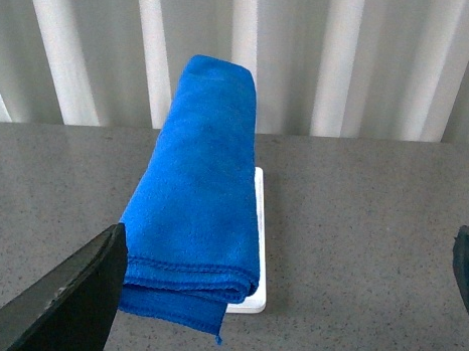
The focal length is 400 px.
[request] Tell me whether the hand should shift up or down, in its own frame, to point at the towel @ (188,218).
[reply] down
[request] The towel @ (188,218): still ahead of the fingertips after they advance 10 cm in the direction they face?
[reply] yes
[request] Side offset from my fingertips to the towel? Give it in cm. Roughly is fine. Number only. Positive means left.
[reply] 5
